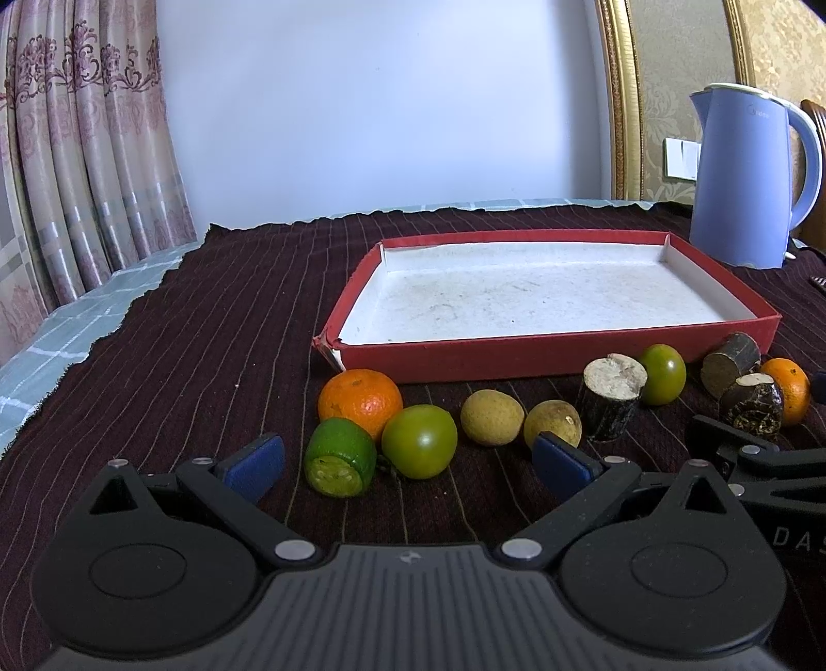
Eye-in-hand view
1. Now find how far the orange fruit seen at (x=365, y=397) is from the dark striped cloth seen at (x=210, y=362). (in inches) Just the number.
6.6
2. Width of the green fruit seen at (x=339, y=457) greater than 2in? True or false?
false
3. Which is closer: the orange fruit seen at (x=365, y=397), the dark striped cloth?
orange fruit
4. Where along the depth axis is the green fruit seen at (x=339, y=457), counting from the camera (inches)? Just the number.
6.0
